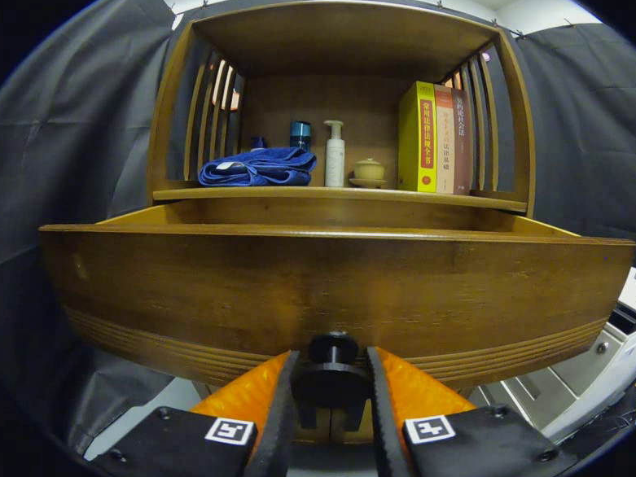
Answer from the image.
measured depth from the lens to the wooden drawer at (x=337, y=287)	6 in
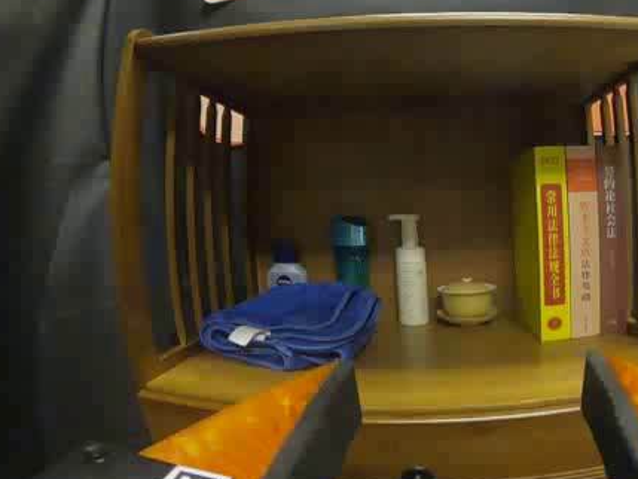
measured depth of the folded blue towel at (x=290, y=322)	25 in
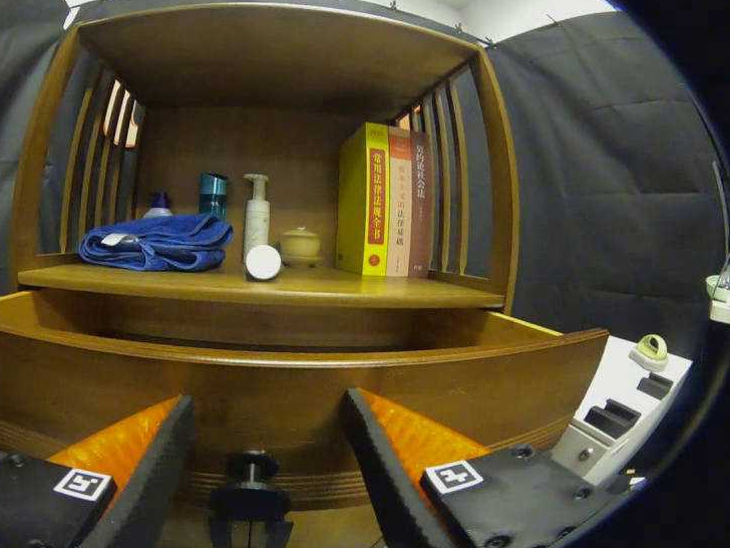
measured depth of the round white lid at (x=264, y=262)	15 in
